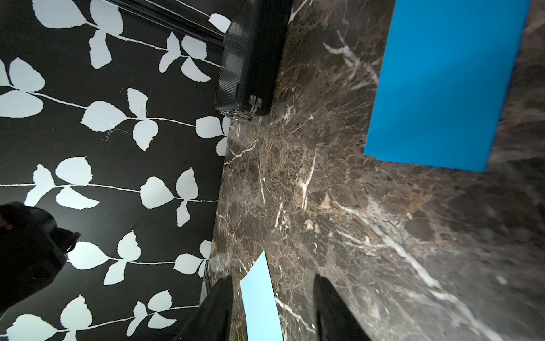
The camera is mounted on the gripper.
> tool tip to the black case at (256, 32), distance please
Around 13.6 in
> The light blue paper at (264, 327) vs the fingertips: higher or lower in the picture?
Lower
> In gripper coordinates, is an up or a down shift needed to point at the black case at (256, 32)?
Up
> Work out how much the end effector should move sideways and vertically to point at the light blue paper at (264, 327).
Left by 0.4 in, then down by 8.9 in
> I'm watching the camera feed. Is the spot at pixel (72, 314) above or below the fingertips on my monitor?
Below
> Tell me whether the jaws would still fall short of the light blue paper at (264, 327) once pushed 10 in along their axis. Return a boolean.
False
